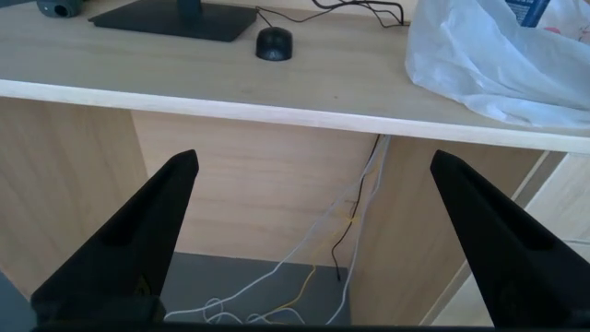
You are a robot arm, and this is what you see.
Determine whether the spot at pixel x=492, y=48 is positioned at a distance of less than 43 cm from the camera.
yes
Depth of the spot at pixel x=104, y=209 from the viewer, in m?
about 0.797 m
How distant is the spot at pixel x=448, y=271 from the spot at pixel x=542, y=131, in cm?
about 28.7 cm
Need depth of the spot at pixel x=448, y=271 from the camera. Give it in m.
about 0.501 m
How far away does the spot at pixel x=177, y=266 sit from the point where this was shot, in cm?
about 118.8 cm
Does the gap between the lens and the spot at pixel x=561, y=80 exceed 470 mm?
no
